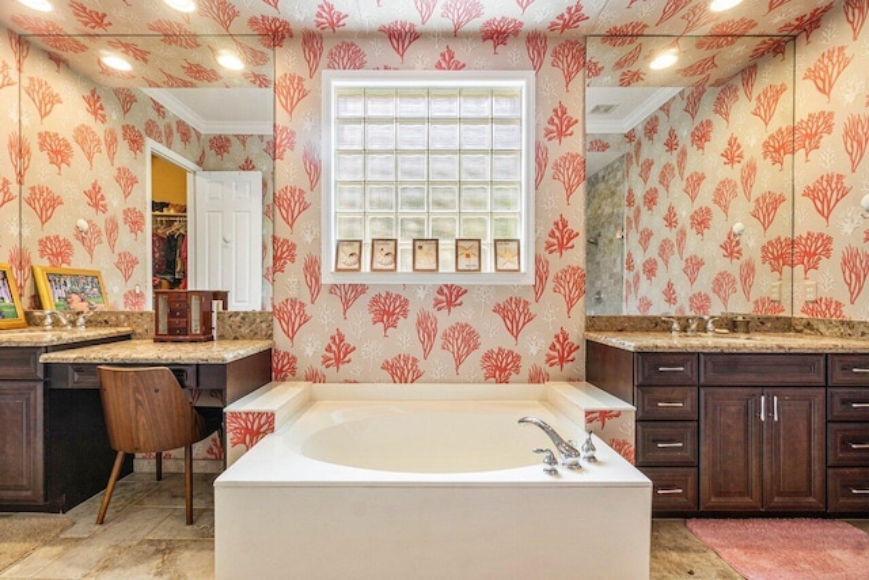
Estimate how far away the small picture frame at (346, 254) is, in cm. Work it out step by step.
Endpoints: (348, 239), (348, 272)
Actual size ~ 18.6 cm
Size in pixels = 272 - 239 = 33 px
Focal length ~ 440 px
Depth = focal length * actual size / size in pixels = 440 * 18.6 / 33 = 248.0 cm
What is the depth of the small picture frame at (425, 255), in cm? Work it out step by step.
Endpoints: (425, 238), (425, 272)
Actual size ~ 19.3 cm
Size in pixels = 272 - 238 = 34 px
Depth = focal length * actual size / size in pixels = 440 * 19.3 / 34 = 249.8 cm
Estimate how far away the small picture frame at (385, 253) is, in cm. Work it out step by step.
Endpoints: (383, 238), (383, 272)
Actual size ~ 19.3 cm
Size in pixels = 272 - 238 = 34 px
Depth = focal length * actual size / size in pixels = 440 * 19.3 / 34 = 249.8 cm
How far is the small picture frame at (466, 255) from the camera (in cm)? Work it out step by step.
Endpoints: (468, 238), (468, 272)
Actual size ~ 19.3 cm
Size in pixels = 272 - 238 = 34 px
Depth = focal length * actual size / size in pixels = 440 * 19.3 / 34 = 249.8 cm
